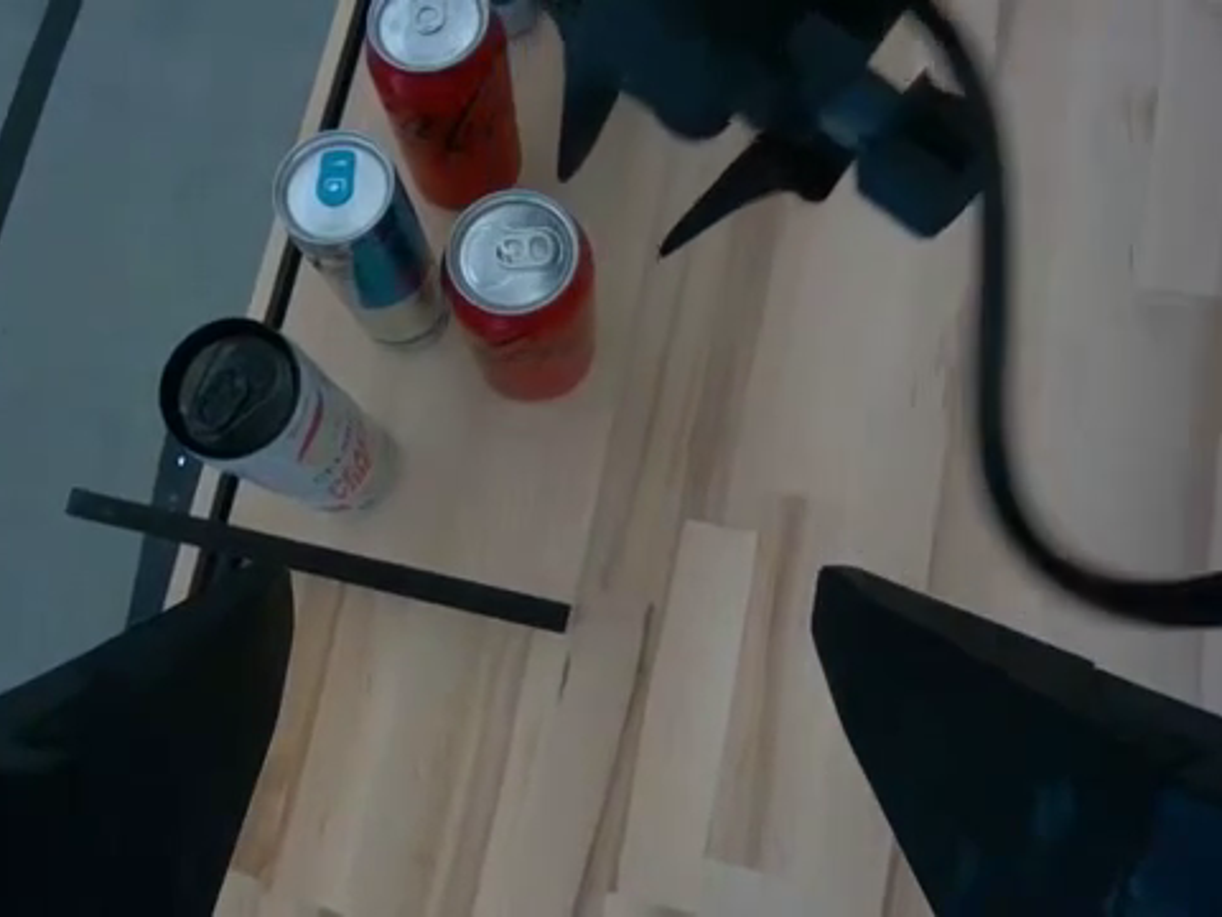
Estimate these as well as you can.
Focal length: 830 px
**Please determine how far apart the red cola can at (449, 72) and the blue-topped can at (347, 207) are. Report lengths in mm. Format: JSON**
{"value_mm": 81}

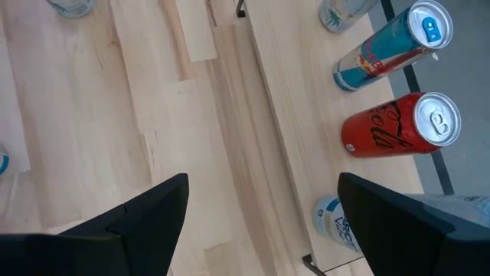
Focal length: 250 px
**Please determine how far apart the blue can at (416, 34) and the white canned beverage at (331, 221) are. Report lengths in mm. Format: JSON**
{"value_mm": 215}

